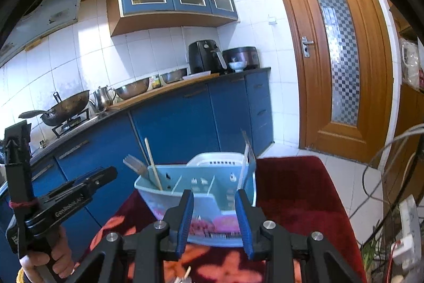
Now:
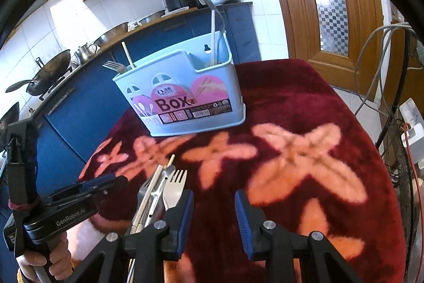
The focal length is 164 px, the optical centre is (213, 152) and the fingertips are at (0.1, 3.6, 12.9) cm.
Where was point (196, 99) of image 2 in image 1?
[216, 228]
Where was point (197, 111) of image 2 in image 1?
[214, 234]
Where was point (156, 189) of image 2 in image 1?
out of view
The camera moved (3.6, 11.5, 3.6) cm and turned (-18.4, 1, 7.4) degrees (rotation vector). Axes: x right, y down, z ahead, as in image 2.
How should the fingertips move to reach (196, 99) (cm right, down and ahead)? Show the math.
Match in image 1: (216, 228)
Lens distortion: too large to triangulate
Depth ≈ 22.9 cm
Right of the camera ≈ -2.5 cm
Down from the camera ≈ -7.7 cm
Offset = (right, down, depth) - fingertips = (-2.5, -7.7, 22.9) - (0.1, 3.6, 12.9) = (-2.6, -11.3, 10.0) cm
Between the fingers? no
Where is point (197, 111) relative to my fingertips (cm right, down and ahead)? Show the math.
Match in image 1: (214, 234)
Lens distortion: too large to triangulate
Depth ≈ 24.7 cm
Right of the camera ≈ -2.5 cm
Down from the camera ≈ -6.3 cm
Offset = (right, down, depth) - fingertips = (-2.5, -6.3, 24.7) - (0.1, 3.6, 12.9) = (-2.6, -9.9, 11.8) cm
Between the fingers? no
